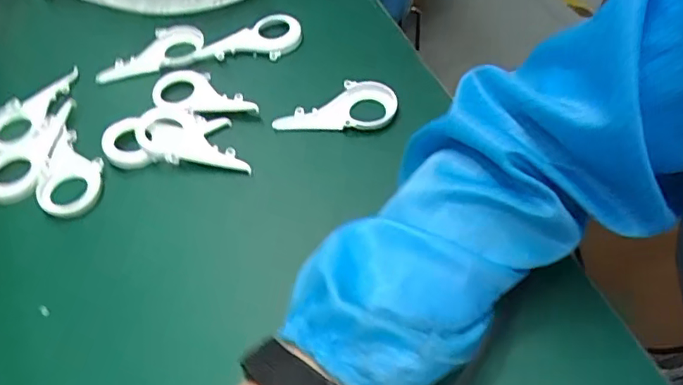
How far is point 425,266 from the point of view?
0.912 ft

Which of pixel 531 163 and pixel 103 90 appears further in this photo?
pixel 103 90

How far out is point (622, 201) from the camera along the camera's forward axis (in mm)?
280

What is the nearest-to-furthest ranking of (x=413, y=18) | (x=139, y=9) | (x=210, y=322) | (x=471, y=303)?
(x=471, y=303), (x=210, y=322), (x=139, y=9), (x=413, y=18)

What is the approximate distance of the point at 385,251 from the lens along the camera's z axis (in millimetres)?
283

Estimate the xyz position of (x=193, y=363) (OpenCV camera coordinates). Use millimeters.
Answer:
(-126, 145, 466)

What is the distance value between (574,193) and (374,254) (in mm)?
109

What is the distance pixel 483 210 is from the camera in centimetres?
28.6

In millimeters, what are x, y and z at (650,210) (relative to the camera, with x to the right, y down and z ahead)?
(158, 9, 279)

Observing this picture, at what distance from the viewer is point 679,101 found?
0.802 feet

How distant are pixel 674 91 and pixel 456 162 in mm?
107

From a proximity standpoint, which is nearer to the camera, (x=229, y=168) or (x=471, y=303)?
(x=471, y=303)

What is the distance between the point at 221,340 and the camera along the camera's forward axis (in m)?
0.47

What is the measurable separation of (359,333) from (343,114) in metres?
0.21

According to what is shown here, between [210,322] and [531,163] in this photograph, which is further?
[210,322]

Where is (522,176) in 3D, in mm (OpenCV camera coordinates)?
(94, -8, 283)

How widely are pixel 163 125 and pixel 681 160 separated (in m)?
0.34

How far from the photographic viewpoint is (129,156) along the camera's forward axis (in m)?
0.41

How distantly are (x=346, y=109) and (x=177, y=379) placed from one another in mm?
266

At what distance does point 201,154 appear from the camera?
0.41 m

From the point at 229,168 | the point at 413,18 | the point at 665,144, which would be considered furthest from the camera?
the point at 413,18

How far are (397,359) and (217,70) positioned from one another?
1.037 feet

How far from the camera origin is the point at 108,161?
1.360 ft
